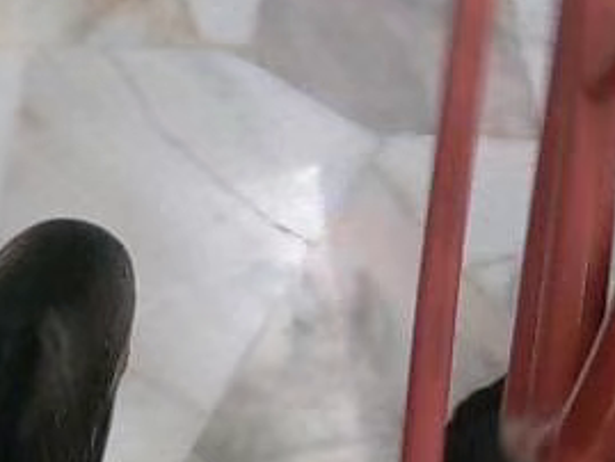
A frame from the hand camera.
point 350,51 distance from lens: 902 millimeters.
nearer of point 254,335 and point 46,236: Point 46,236.
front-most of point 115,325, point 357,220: Point 115,325.
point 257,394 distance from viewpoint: 805 millimeters.
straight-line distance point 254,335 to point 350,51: 296 millimeters.
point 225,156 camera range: 862 millimeters.
